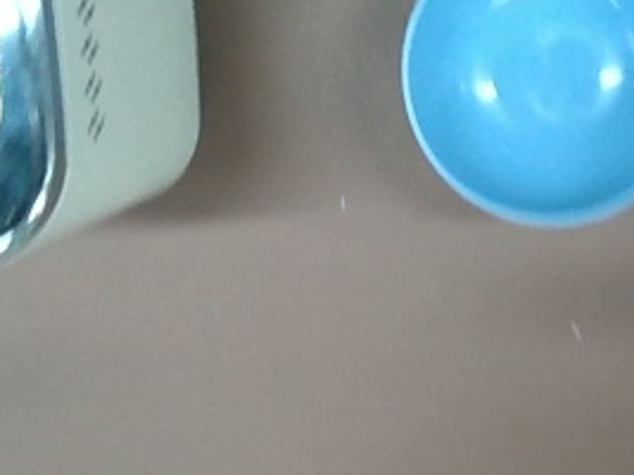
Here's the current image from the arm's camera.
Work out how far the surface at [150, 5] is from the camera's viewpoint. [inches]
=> It's 15.7 in away.
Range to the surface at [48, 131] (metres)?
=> About 0.320 m.
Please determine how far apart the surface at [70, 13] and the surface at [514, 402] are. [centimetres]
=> About 29.8 cm, straight-line.
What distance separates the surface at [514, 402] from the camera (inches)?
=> Depth: 19.3 in.
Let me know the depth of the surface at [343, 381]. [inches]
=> Its depth is about 19.9 in.
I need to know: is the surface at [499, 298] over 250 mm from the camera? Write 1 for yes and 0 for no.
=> 1
